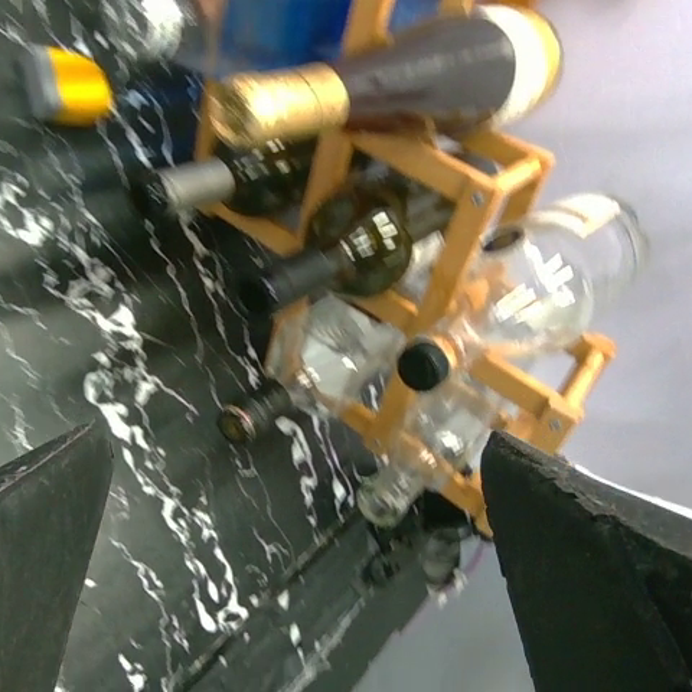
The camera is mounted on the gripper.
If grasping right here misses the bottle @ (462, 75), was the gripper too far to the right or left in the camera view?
left

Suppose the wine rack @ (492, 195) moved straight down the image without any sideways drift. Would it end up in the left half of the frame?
no

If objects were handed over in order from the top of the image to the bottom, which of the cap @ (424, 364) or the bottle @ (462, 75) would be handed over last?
the cap

